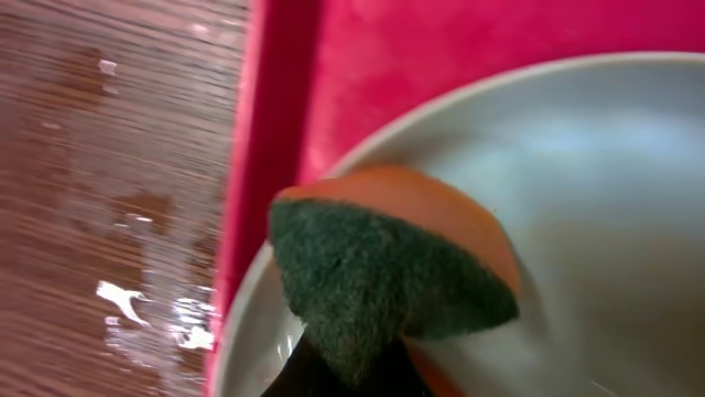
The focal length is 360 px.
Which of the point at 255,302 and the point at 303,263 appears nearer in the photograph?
the point at 303,263

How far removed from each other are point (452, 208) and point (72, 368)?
135 mm

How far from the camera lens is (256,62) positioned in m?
0.092

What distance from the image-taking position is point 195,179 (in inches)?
4.32

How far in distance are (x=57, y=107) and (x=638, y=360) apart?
0.185 metres

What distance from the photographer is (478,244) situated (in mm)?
85

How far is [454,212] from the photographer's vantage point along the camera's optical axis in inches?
3.41

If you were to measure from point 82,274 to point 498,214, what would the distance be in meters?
0.131

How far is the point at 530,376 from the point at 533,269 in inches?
1.16

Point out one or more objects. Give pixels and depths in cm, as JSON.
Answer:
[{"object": "green-and-orange sponge", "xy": [384, 275], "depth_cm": 7.2}]

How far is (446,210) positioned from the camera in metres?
0.086

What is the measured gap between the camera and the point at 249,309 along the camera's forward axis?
0.095 m

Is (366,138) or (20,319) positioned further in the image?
(20,319)

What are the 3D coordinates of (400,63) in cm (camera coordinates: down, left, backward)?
(-3.7, -1.3, -9.8)

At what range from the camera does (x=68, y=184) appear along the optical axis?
11.6 cm

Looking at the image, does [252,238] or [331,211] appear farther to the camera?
[252,238]

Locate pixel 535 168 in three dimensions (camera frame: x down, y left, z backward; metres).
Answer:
(-0.008, -0.046, -0.090)

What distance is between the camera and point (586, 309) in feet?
0.302
